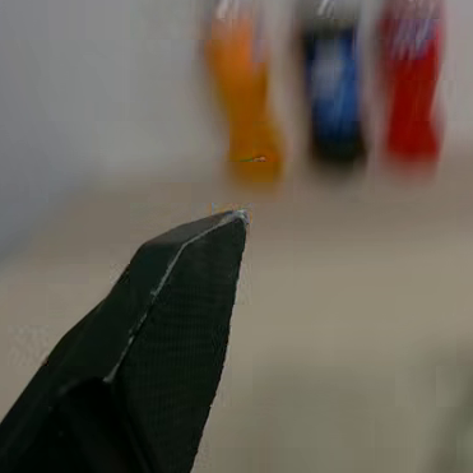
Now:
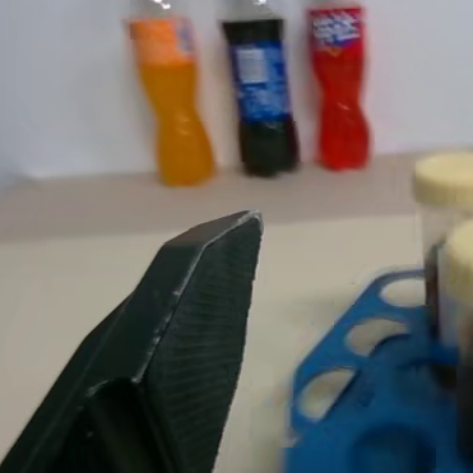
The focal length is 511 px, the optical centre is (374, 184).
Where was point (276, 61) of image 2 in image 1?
[348, 61]
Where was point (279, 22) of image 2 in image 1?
[353, 18]
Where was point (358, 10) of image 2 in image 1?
[436, 9]
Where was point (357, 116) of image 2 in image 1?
[428, 118]
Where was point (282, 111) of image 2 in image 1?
[353, 113]
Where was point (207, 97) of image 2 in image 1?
[274, 94]
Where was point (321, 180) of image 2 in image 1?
[389, 185]
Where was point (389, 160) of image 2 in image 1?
[457, 156]
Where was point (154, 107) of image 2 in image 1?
[226, 111]
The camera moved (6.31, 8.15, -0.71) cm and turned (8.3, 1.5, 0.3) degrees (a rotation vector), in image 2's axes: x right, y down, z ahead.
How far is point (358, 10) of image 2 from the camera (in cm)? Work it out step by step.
In image 1: (436, 9)
Lens distortion: small
With the camera's turn undone = (436, 9) rotated by (-8.3, -1.5, -0.3) degrees = (420, 88)
Parallax in y = 88 - 10 = 78 px
Pixels from centre = 88 - 184 = -96 px
Depth = (focal length * move down - pixels from centre * move ahead) / parallax = (511 * 8.15 - (-96) * (-0.71)) / 78 = (4164.65 - 68.16) / 78 = 4096.49 / 78 = 52.5 cm
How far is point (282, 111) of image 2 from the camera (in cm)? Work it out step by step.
In image 1: (353, 113)
Lens distortion: small
With the camera's turn undone = (353, 113) rotated by (-8.3, -1.5, -0.3) degrees = (340, 188)
Parallax in y = 188 - 111 = 77 px
Pixels from centre = 188 - 184 = 4 px
Depth = (focal length * move down - pixels from centre * move ahead) / parallax = (511 * 8.15 - 4 * (-0.71)) / 77 = (4164.65 - (-2.84)) / 77 = 4167.49 / 77 = 54.1 cm
